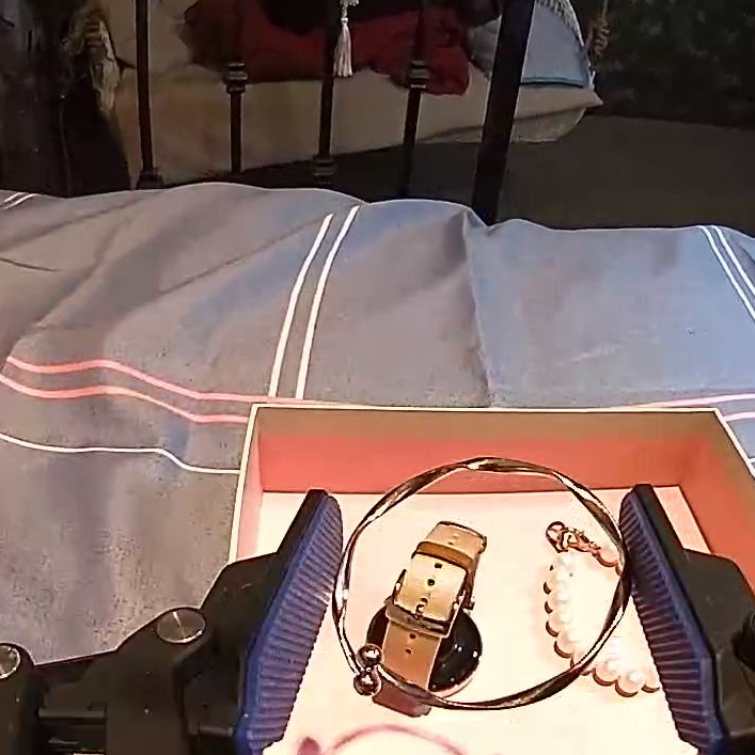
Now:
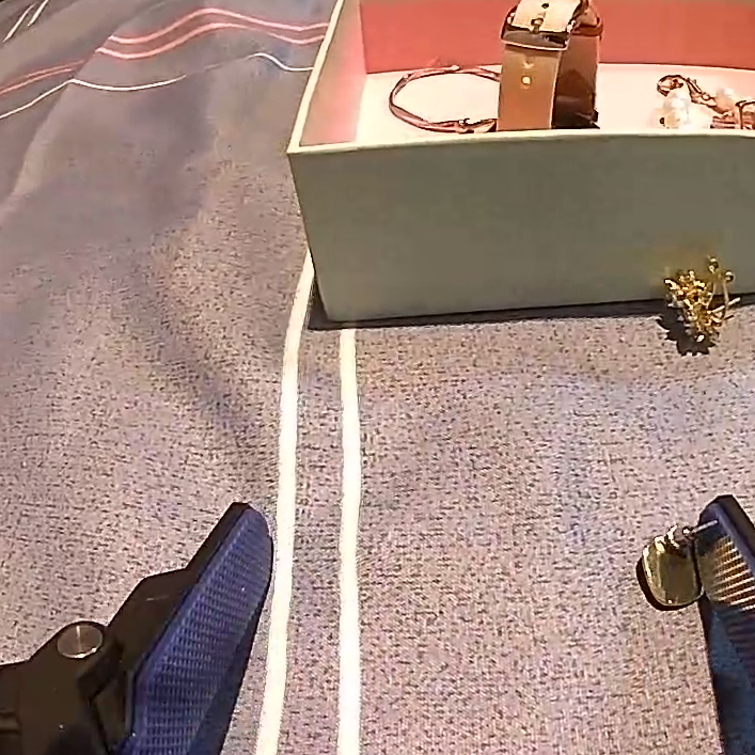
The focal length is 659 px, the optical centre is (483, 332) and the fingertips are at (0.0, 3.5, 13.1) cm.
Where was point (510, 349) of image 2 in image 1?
out of view
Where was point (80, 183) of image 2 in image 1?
out of view
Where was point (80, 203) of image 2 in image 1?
out of view
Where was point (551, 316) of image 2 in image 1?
out of view
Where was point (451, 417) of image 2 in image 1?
out of view
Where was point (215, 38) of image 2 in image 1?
[115, 406]
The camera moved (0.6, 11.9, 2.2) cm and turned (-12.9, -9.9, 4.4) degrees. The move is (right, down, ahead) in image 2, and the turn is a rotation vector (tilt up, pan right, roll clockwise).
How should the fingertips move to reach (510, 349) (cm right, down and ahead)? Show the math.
Same point in image 1: out of view, so can't triangulate
Depth ≈ 15.1 cm
Right of the camera = (x - centre x) × depth / focal length = (510 - 483) × 15.1 / 659 = 0.6 cm
Down from the camera = (y - centre y) × depth / focal length = (349 - 332) × 15.1 / 659 = 0.4 cm
Offset = (right, down, depth) - fingertips = (0.6, 0.4, 15.1) - (0.0, 3.5, 13.1) = (0.6, -3.1, 2.0) cm
Would closing now pinch that exact spot? no
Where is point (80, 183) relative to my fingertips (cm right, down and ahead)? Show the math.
Same point in image 1: out of view, so can't triangulate
Depth ≈ 20.6 cm
Right of the camera ≈ -14.9 cm
Down from the camera ≈ -5.5 cm
Offset = (right, down, depth) - fingertips = (-14.9, -5.5, 20.6) - (0.0, 3.5, 13.1) = (-14.9, -9.0, 7.5) cm
Would closing now pinch that exact spot? no
